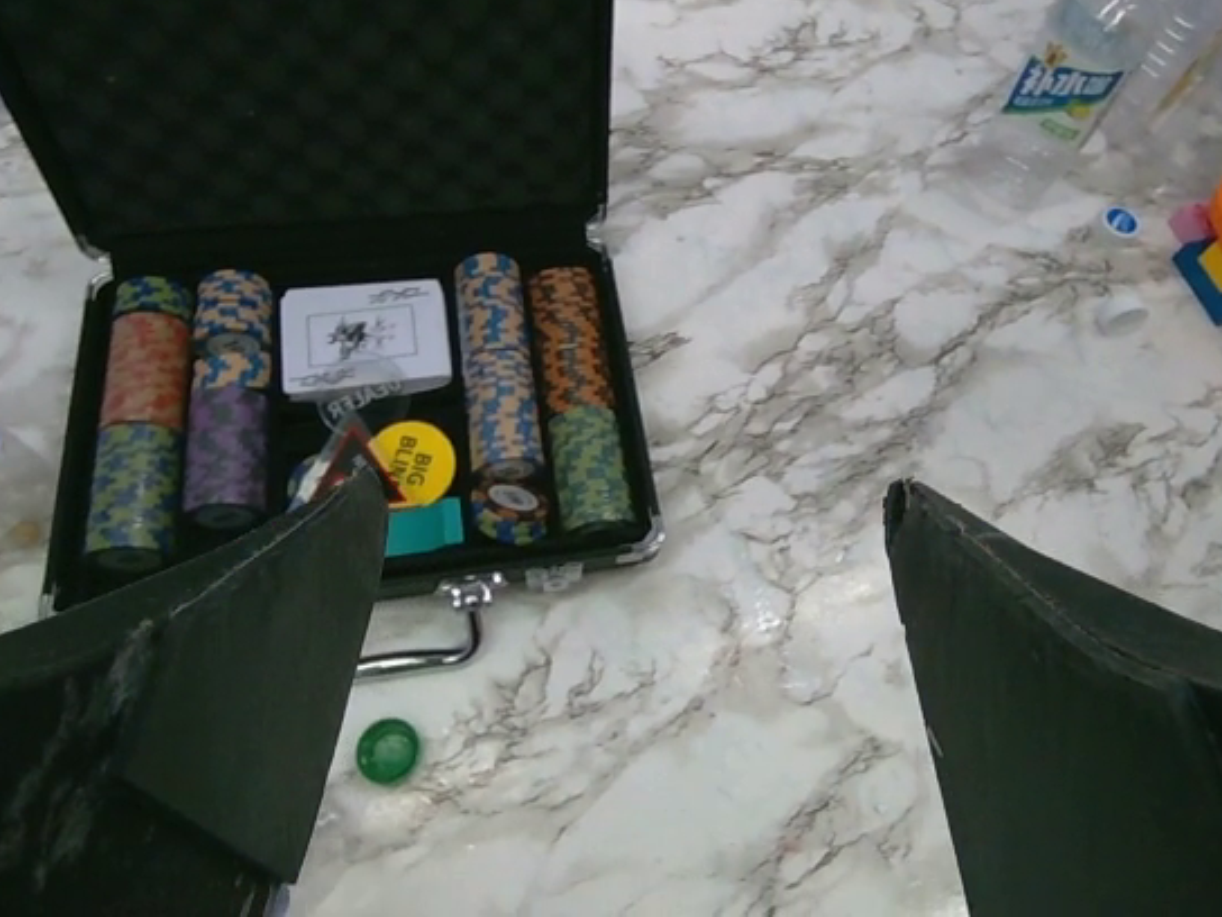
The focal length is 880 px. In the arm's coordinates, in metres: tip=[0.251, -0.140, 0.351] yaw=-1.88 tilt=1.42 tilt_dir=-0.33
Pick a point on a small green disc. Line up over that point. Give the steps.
Small green disc: pixel (389, 742)
Spot straight below the gripper: (570, 778)
Gap right in the picture ≈ -0.088 m
Gap up in the picture ≈ 0.014 m
Picture right, in the arm's axes = (cos(yaw), sin(yaw)) = (cos(-1.88), sin(-1.88)) = (-0.304, -0.953)
Picture up, in the arm's axes = (-sin(yaw), cos(yaw)) = (0.953, -0.304)
Move = gap right × picture right + gap up × picture up = -0.088 × (-0.304, -0.953) + 0.014 × (0.953, -0.304) = (0.040, 0.080) m
New position = tip + move = (0.251, -0.140) + (0.040, 0.080) = (0.291, -0.060) m
Length of the move = √(0.040² + 0.080²) = 0.089 m
Lined up to begin with (within 0.02 m)? 0.089 ≥ 0.02, so no
